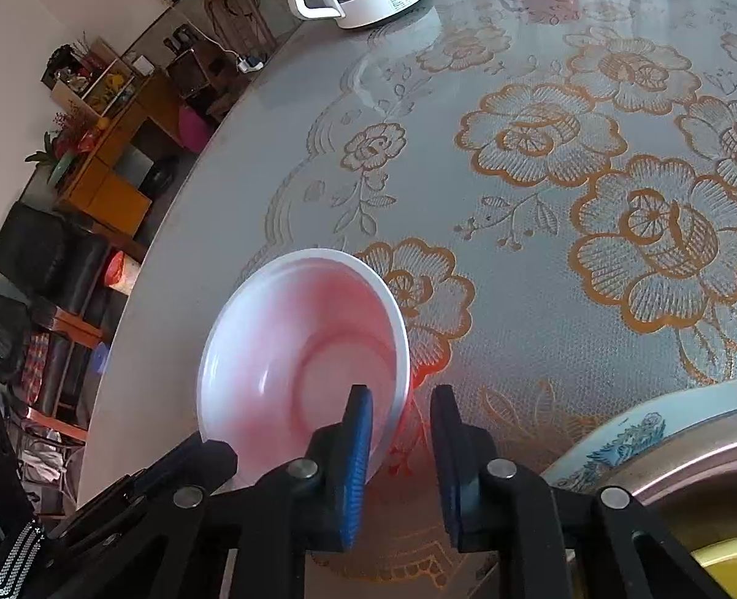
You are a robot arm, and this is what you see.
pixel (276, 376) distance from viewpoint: 17.6 centimetres
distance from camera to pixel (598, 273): 15.7 centimetres
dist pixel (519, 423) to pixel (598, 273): 8.2 centimetres
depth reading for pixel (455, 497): 7.2 centimetres
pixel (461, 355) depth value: 17.5 centimetres
